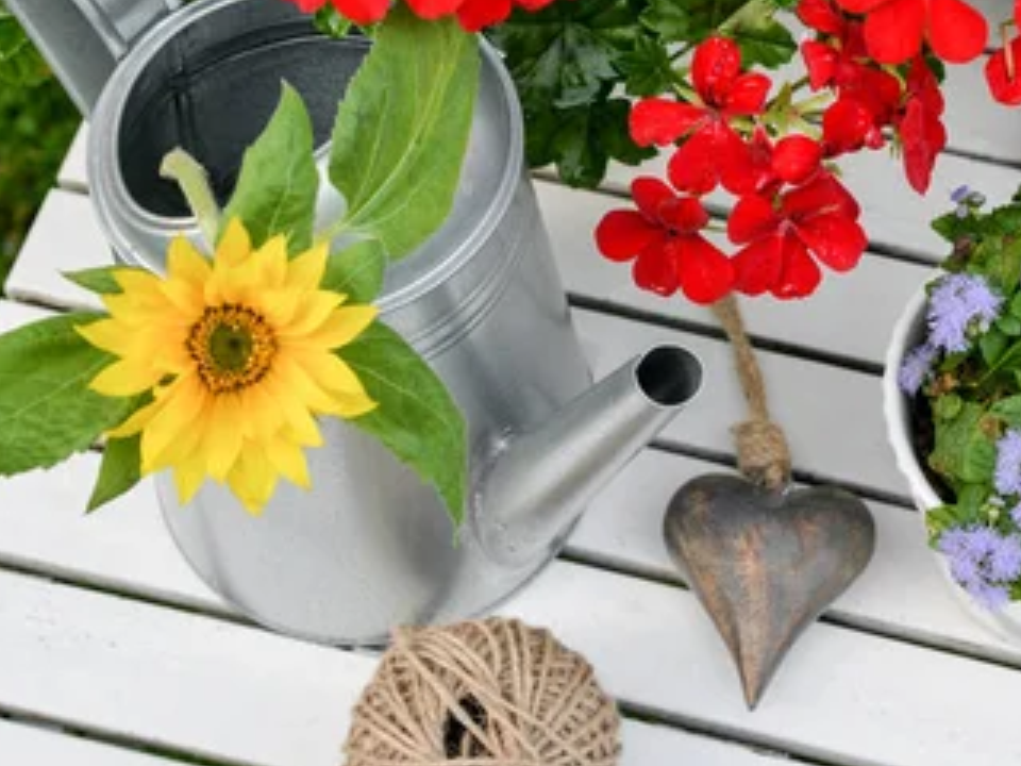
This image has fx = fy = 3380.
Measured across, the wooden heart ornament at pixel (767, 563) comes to 69mm.
